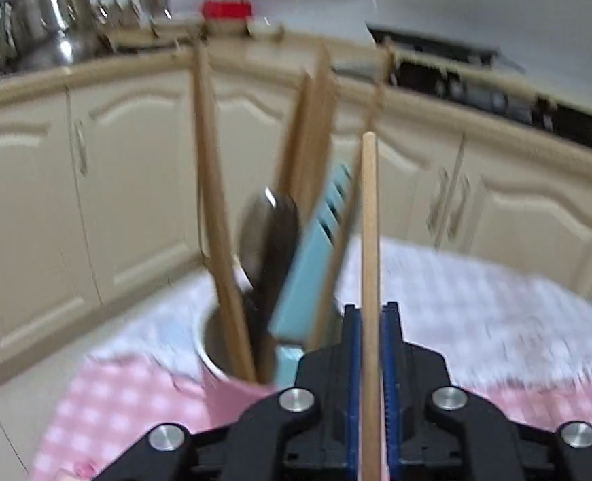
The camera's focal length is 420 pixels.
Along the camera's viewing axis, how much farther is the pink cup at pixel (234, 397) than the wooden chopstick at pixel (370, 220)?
The difference in camera distance, the pink cup at pixel (234, 397) minus the wooden chopstick at pixel (370, 220), is 3.4 cm.
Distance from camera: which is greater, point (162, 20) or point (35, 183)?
When point (162, 20) and point (35, 183) are compared by camera distance, the farther is point (162, 20).
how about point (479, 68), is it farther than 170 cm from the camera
No
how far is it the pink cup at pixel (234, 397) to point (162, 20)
A straight line from the pink cup at pixel (234, 397) to point (162, 20) would be 167.0 cm long.
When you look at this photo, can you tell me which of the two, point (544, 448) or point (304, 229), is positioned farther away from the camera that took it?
As for point (544, 448) and point (304, 229), the farther away is point (304, 229).
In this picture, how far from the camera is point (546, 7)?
Judging by eye, point (546, 7) is 95.7 cm from the camera.
